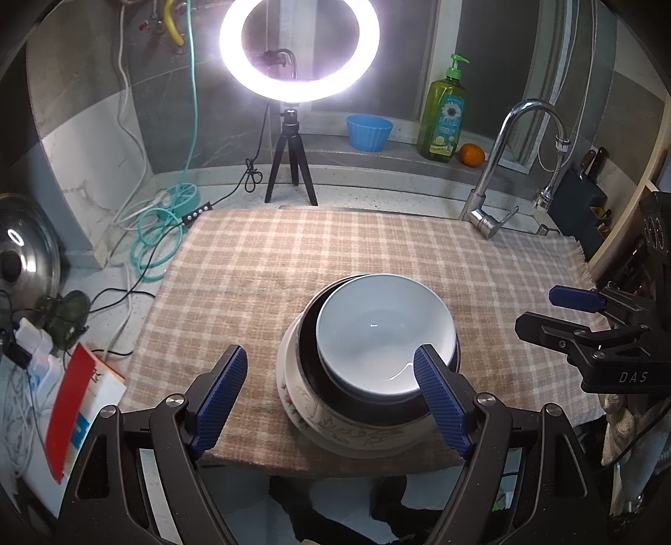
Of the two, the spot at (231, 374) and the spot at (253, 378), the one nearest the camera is the spot at (231, 374).
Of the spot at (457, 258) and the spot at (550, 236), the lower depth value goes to the spot at (457, 258).
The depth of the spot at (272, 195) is 55 centimetres.
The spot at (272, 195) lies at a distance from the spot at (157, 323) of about 37 centimetres.
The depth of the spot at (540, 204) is 43 centimetres.
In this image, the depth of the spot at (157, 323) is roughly 30 centimetres.
